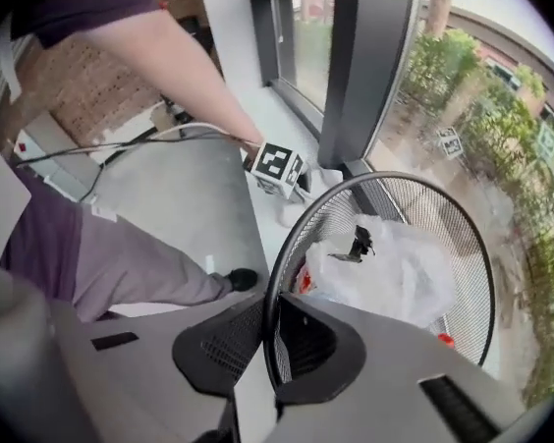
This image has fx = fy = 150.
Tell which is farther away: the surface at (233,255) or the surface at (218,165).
The surface at (218,165).
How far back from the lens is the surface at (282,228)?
37.4 cm.
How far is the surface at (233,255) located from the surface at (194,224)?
32.8 cm.
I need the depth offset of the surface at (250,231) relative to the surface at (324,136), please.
43.9 cm.
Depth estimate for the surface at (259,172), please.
24.3 cm.
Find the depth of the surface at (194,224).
83.7 cm.
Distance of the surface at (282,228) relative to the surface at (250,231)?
45.5 cm.
